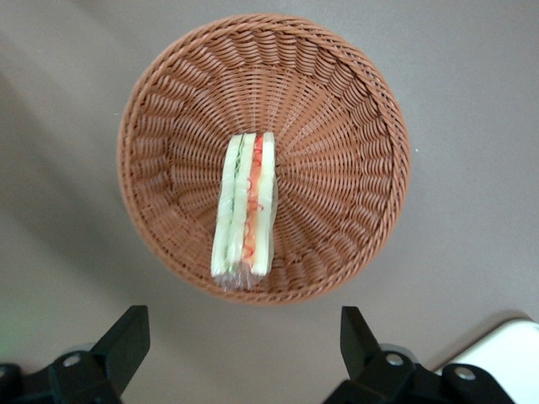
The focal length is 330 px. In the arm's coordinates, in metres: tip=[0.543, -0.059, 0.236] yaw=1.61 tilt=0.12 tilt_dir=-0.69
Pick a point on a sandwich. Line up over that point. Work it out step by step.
Sandwich: at (245, 211)
Going straight down, the gripper lands at: (269, 226)
Gap right in the image: about -0.023 m
Gap up in the image: about 0.012 m
Image right, in the arm's axes = (cos(yaw), sin(yaw)) = (cos(1.61), sin(1.61)) = (-0.039, 0.999)
Image up, in the arm's axes = (-sin(yaw), cos(yaw)) = (-0.999, -0.039)
Move = gap right * image right + gap up * image up = -0.023 * (-0.039, 0.999) + 0.012 * (-0.999, -0.039) = (-0.011, -0.023) m
Goal = tip + move = (0.543, -0.059) + (-0.011, -0.023) = (0.532, -0.082) m
Length of the move = sqrt((-0.011)^2 + (-0.023)^2) = 0.025 m
Lined up before the move (within 0.02 m)? 0.025 >= 0.02, so no
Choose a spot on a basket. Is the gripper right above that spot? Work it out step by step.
Basket: at (354, 127)
Going straight down, the gripper lands at: (269, 226)
Gap right in the image: about 0.085 m
Gap up in the image: about 0.084 m
Image right, in the arm's axes = (cos(yaw), sin(yaw)) = (cos(1.61), sin(1.61)) = (-0.039, 0.999)
Image up, in the arm's axes = (-sin(yaw), cos(yaw)) = (-0.999, -0.039)
Move = gap right * image right + gap up * image up = 0.085 * (-0.039, 0.999) + 0.084 * (-0.999, -0.039) = (-0.087, 0.082) m
Goal = tip + move = (0.543, -0.059) + (-0.087, 0.082) = (0.456, 0.023) m
Length of the move = sqrt((-0.087)^2 + 0.082^2) = 0.120 m
Lined up (within 0.02 m)? 0.120 >= 0.02, so no
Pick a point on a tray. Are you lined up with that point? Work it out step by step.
Tray: at (510, 353)
Going straight down, the gripper lands at: (269, 226)
Gap right in the image: about 0.303 m
Gap up in the image: about -0.205 m
Image right, in the arm's axes = (cos(yaw), sin(yaw)) = (cos(1.61), sin(1.61)) = (-0.039, 0.999)
Image up, in the arm's axes = (-sin(yaw), cos(yaw)) = (-0.999, -0.039)
Move = gap right * image right + gap up * image up = 0.303 * (-0.039, 0.999) + (-0.205) * (-0.999, -0.039) = (0.193, 0.311) m
Goal = tip + move = (0.543, -0.059) + (0.193, 0.311) = (0.736, 0.252) m
Length of the move = sqrt(0.193^2 + 0.311^2) = 0.366 m
Lined up (within 0.02 m)? 0.366 >= 0.02, so no
